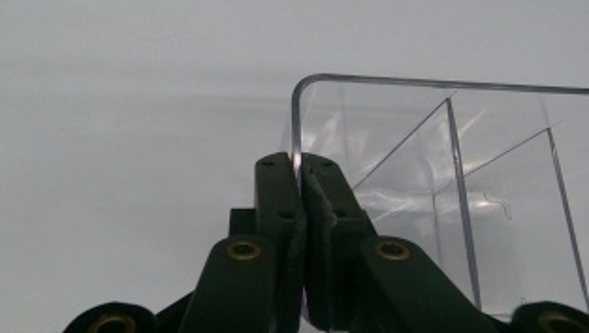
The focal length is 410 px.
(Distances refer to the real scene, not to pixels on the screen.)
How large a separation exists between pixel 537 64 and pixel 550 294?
0.139 metres

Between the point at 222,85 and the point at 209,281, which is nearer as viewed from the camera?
the point at 209,281

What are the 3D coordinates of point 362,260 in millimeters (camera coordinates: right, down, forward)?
(12, 17, 74)

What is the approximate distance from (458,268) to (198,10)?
0.665ft

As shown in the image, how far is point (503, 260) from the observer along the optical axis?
0.225m

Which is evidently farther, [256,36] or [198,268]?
[256,36]

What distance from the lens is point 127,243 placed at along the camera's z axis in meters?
0.190

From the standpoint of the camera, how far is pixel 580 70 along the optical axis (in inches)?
10.64

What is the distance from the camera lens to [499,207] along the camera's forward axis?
23.3 centimetres

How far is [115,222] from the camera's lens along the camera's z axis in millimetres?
192

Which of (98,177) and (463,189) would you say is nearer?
(98,177)

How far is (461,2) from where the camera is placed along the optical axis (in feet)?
0.890

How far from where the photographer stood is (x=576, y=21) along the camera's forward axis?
0.282 metres

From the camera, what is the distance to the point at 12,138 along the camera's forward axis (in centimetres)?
19.5

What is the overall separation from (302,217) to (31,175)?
16.9 centimetres

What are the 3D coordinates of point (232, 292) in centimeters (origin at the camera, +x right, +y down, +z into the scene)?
(-1.0, 2.0, 6.4)

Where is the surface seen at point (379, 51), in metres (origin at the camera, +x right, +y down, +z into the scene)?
(0.050, -0.068, 0.249)

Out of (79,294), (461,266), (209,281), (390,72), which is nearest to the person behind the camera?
(209,281)

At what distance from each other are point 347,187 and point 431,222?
0.460 ft

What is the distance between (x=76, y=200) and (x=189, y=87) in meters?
0.082

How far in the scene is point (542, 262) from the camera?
22.8 cm

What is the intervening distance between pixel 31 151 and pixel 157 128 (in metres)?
0.063

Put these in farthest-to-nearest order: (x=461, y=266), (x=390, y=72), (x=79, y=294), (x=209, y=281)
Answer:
(x=390, y=72) → (x=461, y=266) → (x=79, y=294) → (x=209, y=281)
